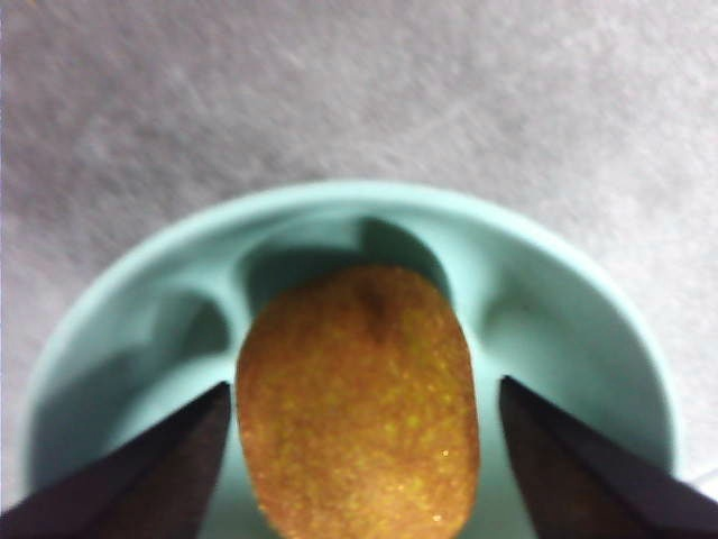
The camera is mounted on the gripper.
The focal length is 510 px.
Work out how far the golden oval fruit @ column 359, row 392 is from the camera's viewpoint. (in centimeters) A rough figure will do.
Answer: 10 centimeters
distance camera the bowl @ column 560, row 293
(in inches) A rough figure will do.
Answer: 5 inches
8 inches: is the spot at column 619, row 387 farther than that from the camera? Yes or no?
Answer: no
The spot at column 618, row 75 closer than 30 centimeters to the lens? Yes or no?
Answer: yes
